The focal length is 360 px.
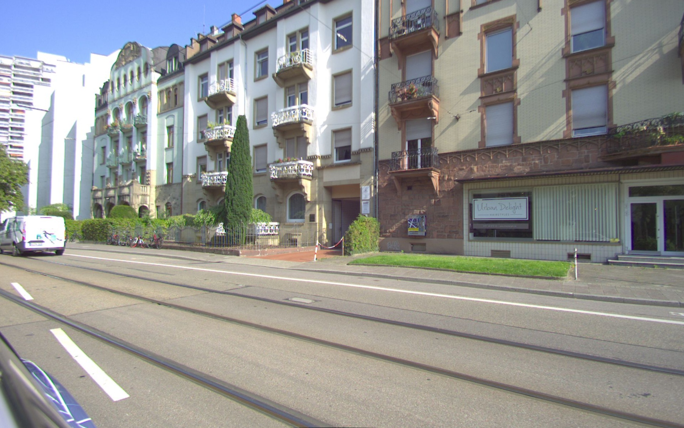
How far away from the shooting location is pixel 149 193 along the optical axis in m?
34.4

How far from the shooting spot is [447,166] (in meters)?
17.9

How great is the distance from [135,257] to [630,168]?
2222 centimetres

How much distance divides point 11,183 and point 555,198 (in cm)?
6521

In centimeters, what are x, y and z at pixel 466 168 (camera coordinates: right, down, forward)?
(634, -208, 1733)

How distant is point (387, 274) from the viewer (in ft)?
39.0

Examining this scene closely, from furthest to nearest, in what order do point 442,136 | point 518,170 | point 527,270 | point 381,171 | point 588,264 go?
1. point 381,171
2. point 442,136
3. point 518,170
4. point 588,264
5. point 527,270

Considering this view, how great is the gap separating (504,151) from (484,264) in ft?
21.5

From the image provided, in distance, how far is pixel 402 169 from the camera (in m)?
19.3

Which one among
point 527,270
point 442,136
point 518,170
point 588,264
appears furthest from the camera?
point 442,136

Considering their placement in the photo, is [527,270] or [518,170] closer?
[527,270]

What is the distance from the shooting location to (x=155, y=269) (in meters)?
13.1

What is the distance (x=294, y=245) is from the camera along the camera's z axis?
77.1 ft

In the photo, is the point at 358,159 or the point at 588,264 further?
the point at 358,159

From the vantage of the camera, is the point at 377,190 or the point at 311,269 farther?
the point at 377,190

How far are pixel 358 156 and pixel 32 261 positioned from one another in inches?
646

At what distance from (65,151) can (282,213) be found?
157 ft

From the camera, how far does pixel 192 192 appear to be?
31.2m

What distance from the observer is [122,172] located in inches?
1504

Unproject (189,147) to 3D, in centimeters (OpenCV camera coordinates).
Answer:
(-1299, -556, 3140)

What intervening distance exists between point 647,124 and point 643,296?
28.3 ft

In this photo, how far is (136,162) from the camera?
1387 inches

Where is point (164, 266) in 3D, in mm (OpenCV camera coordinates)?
(-6883, 2069, 14208)
